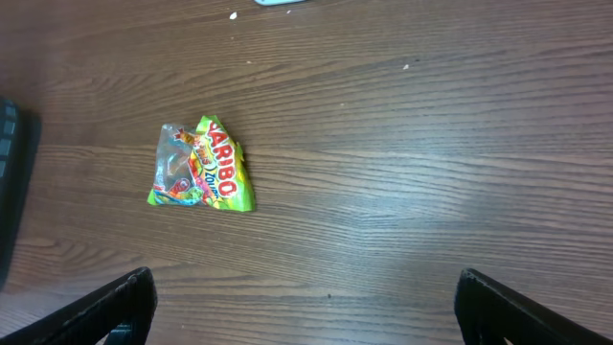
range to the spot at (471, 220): 12.8 inches
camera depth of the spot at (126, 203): 18.7 inches
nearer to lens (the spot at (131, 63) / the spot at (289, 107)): the spot at (289, 107)
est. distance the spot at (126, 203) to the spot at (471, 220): 18.7 inches
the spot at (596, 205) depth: 11.6 inches
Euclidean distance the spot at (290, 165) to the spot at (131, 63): 13.7 inches
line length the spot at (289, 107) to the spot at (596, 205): 13.5 inches
